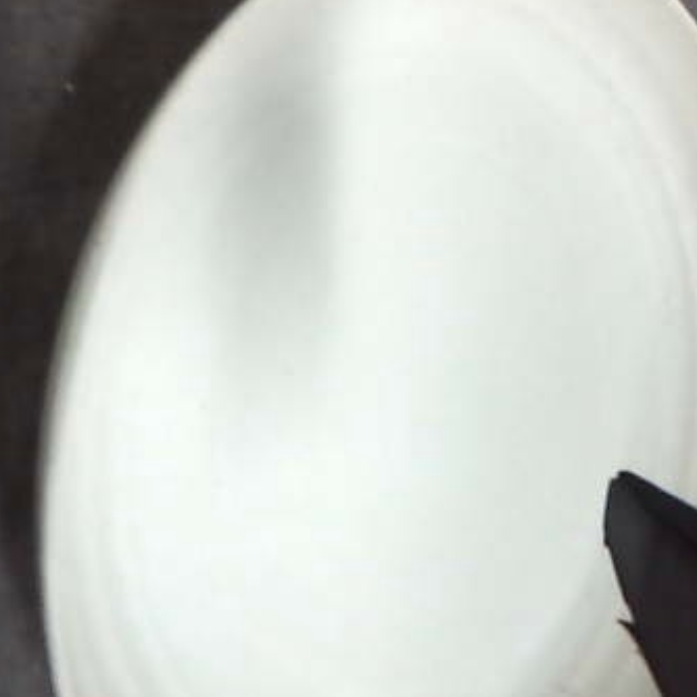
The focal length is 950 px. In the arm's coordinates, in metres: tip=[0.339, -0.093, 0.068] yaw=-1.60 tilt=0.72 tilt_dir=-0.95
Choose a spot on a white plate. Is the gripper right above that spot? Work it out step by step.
White plate: at (433, 266)
Where the gripper would land: (111, 462)
Error right in the image ≈ 0.078 m
Error up in the image ≈ 0.036 m
Image right, in the arm's axes = (cos(yaw), sin(yaw)) = (cos(-1.60), sin(-1.60)) = (-0.029, -1.000)
Image up, in the arm's axes = (-sin(yaw), cos(yaw)) = (1.000, -0.029)
Move = error right · image right + error up · image up = 0.078 · (-0.029, -1.000) + 0.036 · (1.000, -0.029) = (0.034, -0.079) m
New position = tip + move = (0.339, -0.093) + (0.034, -0.079) = (0.373, -0.172) m
Length of the move = √(0.034² + (-0.079)²) = 0.086 m
Lined up (within 0.02 m)? 0.086 ≥ 0.02, so no
